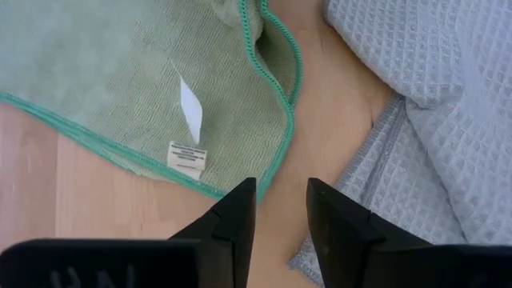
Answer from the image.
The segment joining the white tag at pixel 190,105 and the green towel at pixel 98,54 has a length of 92 mm.
